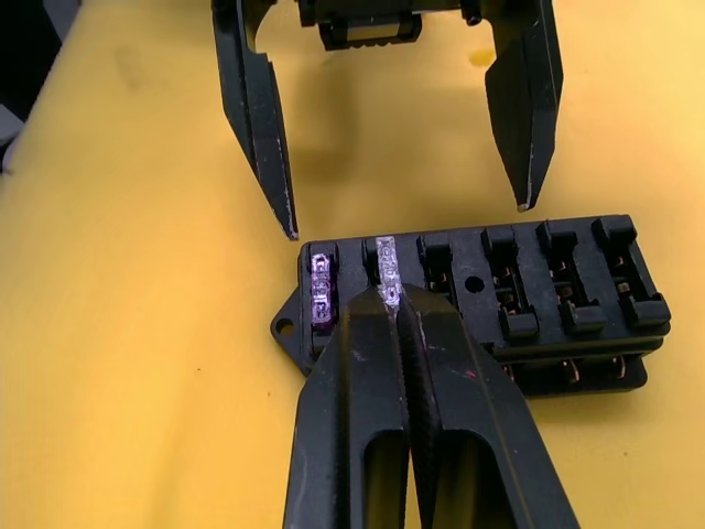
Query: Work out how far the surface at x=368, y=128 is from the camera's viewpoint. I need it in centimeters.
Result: 17.2 cm.
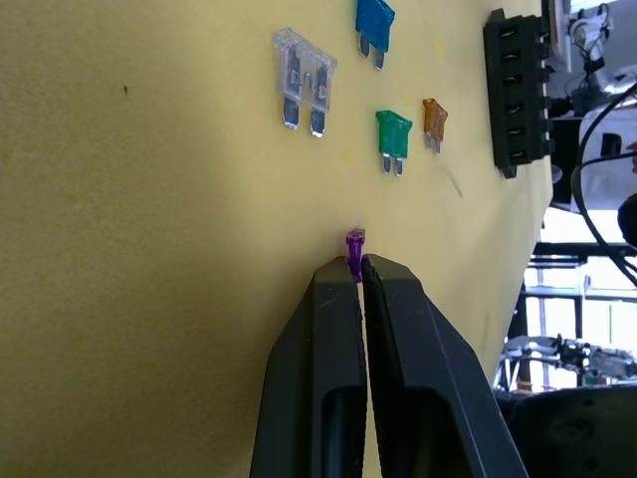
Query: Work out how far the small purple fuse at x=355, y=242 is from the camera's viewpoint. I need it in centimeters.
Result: 10.4 cm.
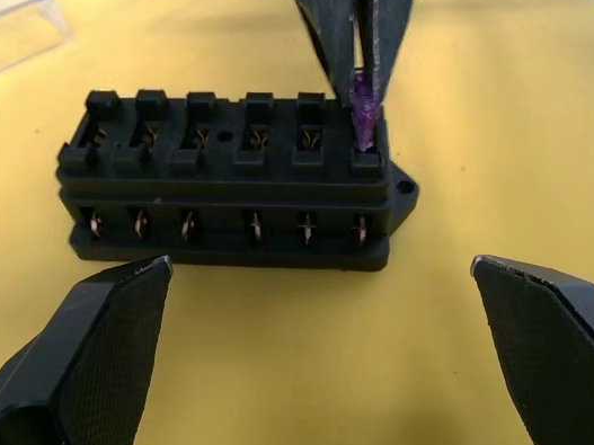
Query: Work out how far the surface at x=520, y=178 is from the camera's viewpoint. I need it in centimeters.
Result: 15.3 cm.
